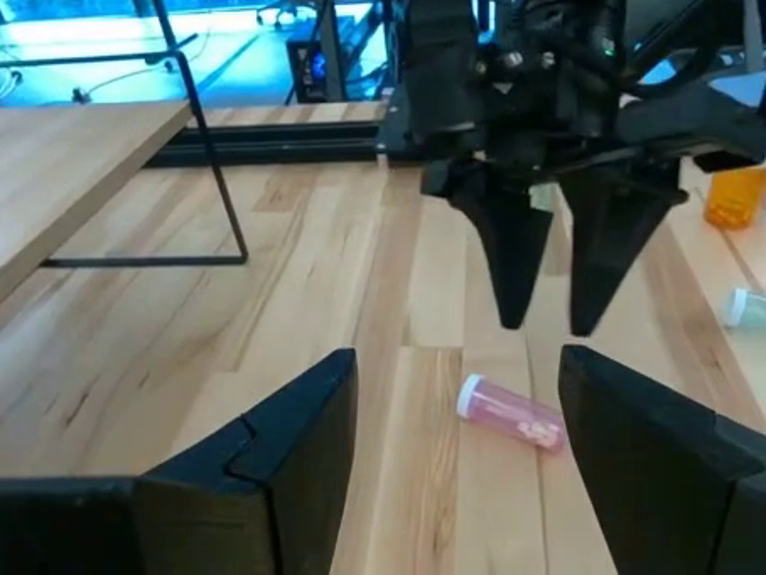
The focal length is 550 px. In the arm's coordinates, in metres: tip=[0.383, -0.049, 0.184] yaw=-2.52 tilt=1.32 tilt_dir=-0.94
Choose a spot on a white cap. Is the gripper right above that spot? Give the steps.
White cap: pixel (474, 378)
Spot straight below the gripper: below the picture
Gap right in the picture ≈ 0.021 m
Gap up in the picture ≈ 0.157 m
Picture right, in the arm's axes = (cos(yaw), sin(yaw)) = (cos(-2.52), sin(-2.52)) = (-0.813, -0.582)
Picture up, in the arm's axes = (-sin(yaw), cos(yaw)) = (0.582, -0.813)
Move = gap right * picture right + gap up * picture up = 0.021 * (-0.813, -0.582) + 0.157 * (0.582, -0.813) = (0.074, -0.140) m
Goal = tip + move = (0.383, -0.049) + (0.074, -0.140) = (0.457, -0.189) m
Length of the move = sqrt(0.074^2 + (-0.140)^2) = 0.158 m
Lined up (within 0.02 m)? 0.158 >= 0.02, so no
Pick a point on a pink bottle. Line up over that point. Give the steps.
Pink bottle: pixel (493, 407)
Spot straight below the gripper: below the picture
Gap right in the picture ≈ 0.030 m
Gap up in the picture ≈ 0.142 m
Picture right, in the arm's axes = (cos(yaw), sin(yaw)) = (cos(-2.52), sin(-2.52)) = (-0.813, -0.582)
Picture up, in the arm's axes = (-sin(yaw), cos(yaw)) = (0.582, -0.813)
Move = gap right * picture right + gap up * picture up = 0.030 * (-0.813, -0.582) + 0.142 * (0.582, -0.813) = (0.058, -0.133) m
Goal = tip + move = (0.383, -0.049) + (0.058, -0.133) = (0.441, -0.182) m
Length of the move = sqrt(0.058^2 + (-0.133)^2) = 0.145 m
Lined up already (within 0.02 m)? 0.145 >= 0.02, so no
